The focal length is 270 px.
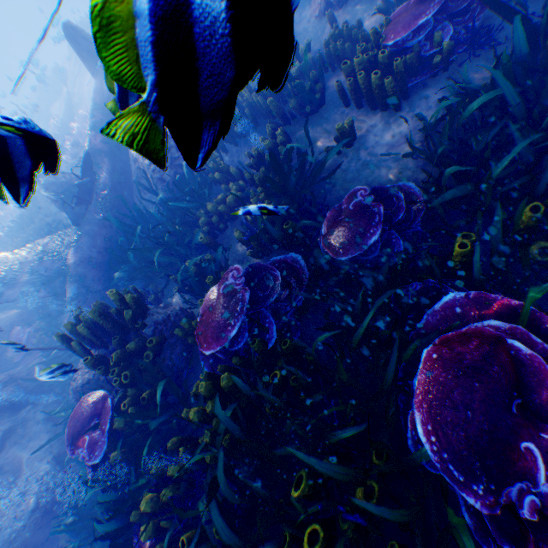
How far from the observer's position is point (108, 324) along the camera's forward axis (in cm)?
431

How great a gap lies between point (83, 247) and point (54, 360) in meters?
3.38

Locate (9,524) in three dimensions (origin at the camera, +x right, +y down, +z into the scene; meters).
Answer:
(-5.64, 5.35, 5.85)

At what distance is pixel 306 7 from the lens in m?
7.57

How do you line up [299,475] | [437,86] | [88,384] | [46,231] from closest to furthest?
[299,475] < [437,86] < [88,384] < [46,231]

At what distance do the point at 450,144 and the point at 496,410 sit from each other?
3595mm

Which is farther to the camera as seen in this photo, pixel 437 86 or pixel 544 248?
pixel 437 86

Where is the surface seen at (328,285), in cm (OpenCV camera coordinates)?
(72, 15, 363)

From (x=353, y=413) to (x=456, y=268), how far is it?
175 centimetres

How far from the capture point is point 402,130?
4.35 metres

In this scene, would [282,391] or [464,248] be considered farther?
[282,391]

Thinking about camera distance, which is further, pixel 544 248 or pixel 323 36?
pixel 323 36

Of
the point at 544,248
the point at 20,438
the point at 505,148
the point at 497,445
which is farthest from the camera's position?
the point at 20,438

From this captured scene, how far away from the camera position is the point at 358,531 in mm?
2016

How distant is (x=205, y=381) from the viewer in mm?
3268

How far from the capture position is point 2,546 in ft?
18.7

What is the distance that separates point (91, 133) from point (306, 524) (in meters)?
10.9

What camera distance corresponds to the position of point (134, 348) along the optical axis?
4.21 m

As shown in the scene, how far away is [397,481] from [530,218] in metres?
2.50

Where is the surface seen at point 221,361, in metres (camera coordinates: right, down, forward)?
(-0.77, 1.28, 3.99)

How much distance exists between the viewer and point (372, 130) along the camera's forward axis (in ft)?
15.4

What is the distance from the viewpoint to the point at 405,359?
233 centimetres

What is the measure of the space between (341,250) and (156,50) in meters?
2.80
